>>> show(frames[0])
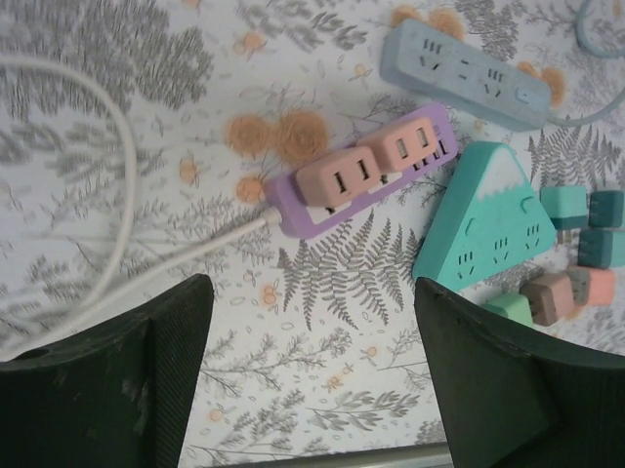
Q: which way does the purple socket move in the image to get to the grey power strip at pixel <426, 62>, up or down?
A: Up.
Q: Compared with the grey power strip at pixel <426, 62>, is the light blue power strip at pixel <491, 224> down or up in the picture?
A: Down.
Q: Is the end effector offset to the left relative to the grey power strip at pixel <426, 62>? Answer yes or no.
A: Yes.
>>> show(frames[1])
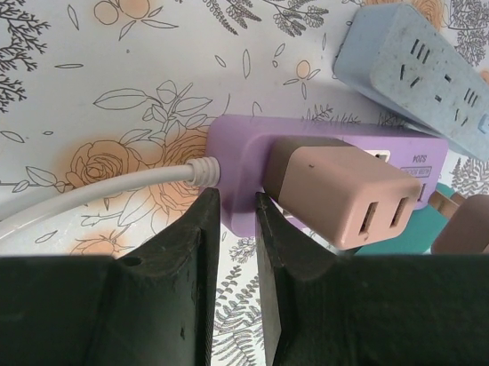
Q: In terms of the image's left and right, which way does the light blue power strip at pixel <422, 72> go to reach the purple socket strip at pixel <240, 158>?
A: Left.
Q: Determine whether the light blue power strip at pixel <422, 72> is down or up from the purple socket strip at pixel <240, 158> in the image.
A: Up.
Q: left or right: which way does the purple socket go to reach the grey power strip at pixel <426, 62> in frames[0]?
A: Right.
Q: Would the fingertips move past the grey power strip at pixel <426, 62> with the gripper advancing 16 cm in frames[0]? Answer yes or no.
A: No.
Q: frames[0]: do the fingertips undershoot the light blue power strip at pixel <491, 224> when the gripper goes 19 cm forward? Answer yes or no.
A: No.
